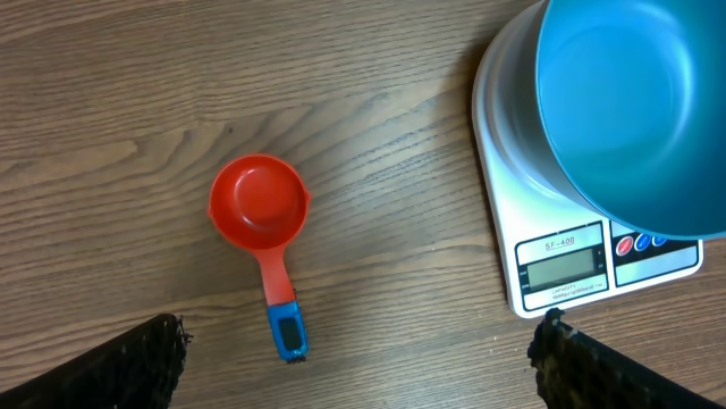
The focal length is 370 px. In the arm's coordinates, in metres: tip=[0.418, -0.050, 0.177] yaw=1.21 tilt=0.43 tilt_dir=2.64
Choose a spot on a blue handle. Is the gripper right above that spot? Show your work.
Blue handle: at (286, 316)
Where the gripper would land: (347, 242)
Gap right in the picture ≈ -0.043 m
Gap up in the picture ≈ -0.050 m
Picture right, in the arm's axes = (cos(yaw), sin(yaw)) = (cos(1.21), sin(1.21)) = (0.353, 0.936)
Picture up, in the arm's axes = (-sin(yaw), cos(yaw)) = (-0.936, 0.353)
Move = gap right × picture right + gap up × picture up = -0.043 × (0.353, 0.936) + (-0.050) × (-0.936, 0.353) = (0.032, -0.058) m
New position = tip + move = (0.418, -0.050) + (0.032, -0.058) = (0.450, -0.108) m
Length of the move = √(0.032² + (-0.058)²) = 0.066 m
Lined up (within 0.02 m)? 0.066 ≥ 0.02, so no
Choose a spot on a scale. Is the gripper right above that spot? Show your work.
Scale: at (579, 260)
Where the gripper would land: (347, 242)
Gap right in the picture ≈ 0.170 m
Gap up in the picture ≈ -0.011 m
Picture right, in the arm's axes = (cos(yaw), sin(yaw)) = (cos(1.21), sin(1.21)) = (0.353, 0.936)
Picture up, in the arm's axes = (-sin(yaw), cos(yaw)) = (-0.936, 0.353)
Move = gap right × picture right + gap up × picture up = 0.170 × (0.353, 0.936) + (-0.011) × (-0.936, 0.353) = (0.070, 0.155) m
New position = tip + move = (0.418, -0.050) + (0.070, 0.155) = (0.488, 0.105) m
Length of the move = √(0.070² + 0.155²) = 0.170 m
Lined up (within 0.02 m)? 0.170 ≥ 0.02, so no
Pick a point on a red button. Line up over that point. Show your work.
Red button: at (624, 248)
Where the gripper would land: (347, 242)
Gap right in the picture ≈ 0.205 m
Gap up in the picture ≈ -0.002 m
Picture right, in the arm's axes = (cos(yaw), sin(yaw)) = (cos(1.21), sin(1.21)) = (0.353, 0.936)
Picture up, in the arm's axes = (-sin(yaw), cos(yaw)) = (-0.936, 0.353)
Move = gap right × picture right + gap up × picture up = 0.205 × (0.353, 0.936) + (-0.002) × (-0.936, 0.353) = (0.074, 0.191) m
New position = tip + move = (0.418, -0.050) + (0.074, 0.191) = (0.492, 0.141) m
Length of the move = √(0.074² + 0.191²) = 0.205 m
Lined up before the move (within 0.02 m)? 0.205 ≥ 0.02, so no
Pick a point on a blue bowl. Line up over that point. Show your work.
Blue bowl: at (631, 80)
Where the gripper would land: (347, 242)
Gap right in the picture ≈ 0.184 m
Gap up in the picture ≈ 0.113 m
Picture right, in the arm's axes = (cos(yaw), sin(yaw)) = (cos(1.21), sin(1.21)) = (0.353, 0.936)
Picture up, in the arm's axes = (-sin(yaw), cos(yaw)) = (-0.936, 0.353)
Move = gap right × picture right + gap up × picture up = 0.184 × (0.353, 0.936) + 0.113 × (-0.936, 0.353) = (-0.041, 0.212) m
New position = tip + move = (0.418, -0.050) + (-0.041, 0.212) = (0.377, 0.162) m
Length of the move = √((-0.041)² + 0.212²) = 0.216 m
Lined up before the move (within 0.02 m)? 0.216 ≥ 0.02, so no
